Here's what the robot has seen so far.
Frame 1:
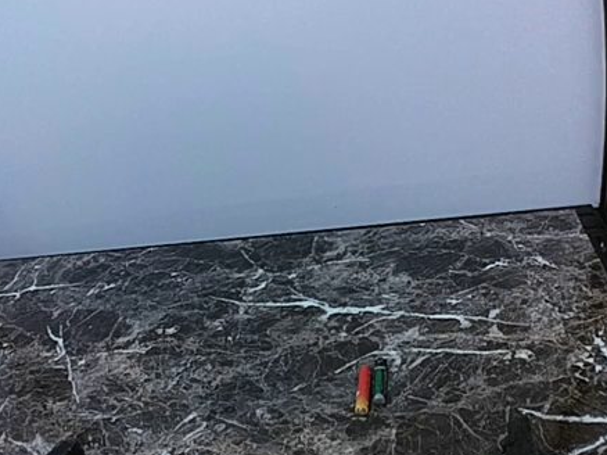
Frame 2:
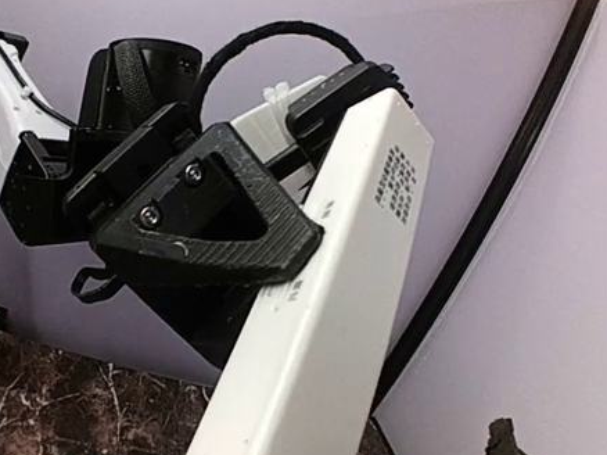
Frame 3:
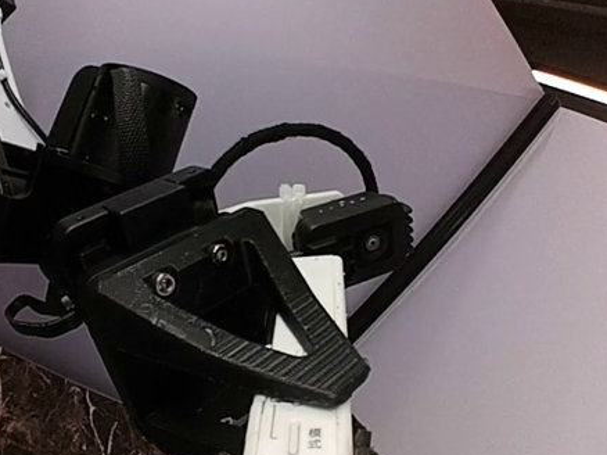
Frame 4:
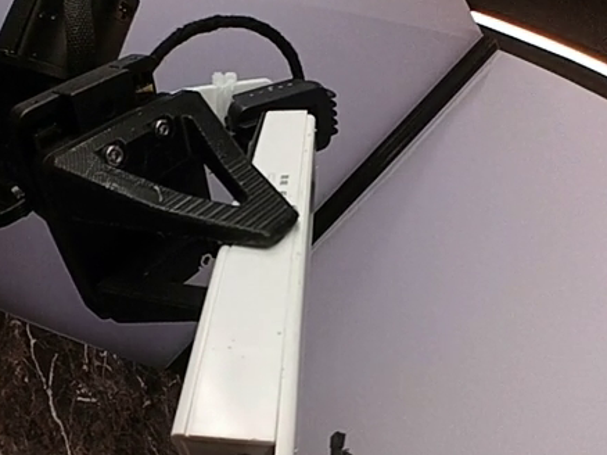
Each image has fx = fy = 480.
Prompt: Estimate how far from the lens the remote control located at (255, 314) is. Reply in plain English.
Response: Roughly 113 mm from the viewpoint.

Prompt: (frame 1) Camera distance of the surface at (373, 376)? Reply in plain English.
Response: I'd estimate 370 mm.

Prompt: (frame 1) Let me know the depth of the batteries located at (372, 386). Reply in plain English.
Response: Somewhere near 360 mm.

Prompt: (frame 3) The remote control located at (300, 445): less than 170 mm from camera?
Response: yes

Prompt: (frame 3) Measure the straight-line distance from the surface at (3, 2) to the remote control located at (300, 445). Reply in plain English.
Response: Just about 423 mm.

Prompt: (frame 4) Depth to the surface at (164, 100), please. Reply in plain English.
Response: The surface at (164, 100) sits about 166 mm away.

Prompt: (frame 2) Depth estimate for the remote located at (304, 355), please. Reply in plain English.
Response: I'd say 96 mm.

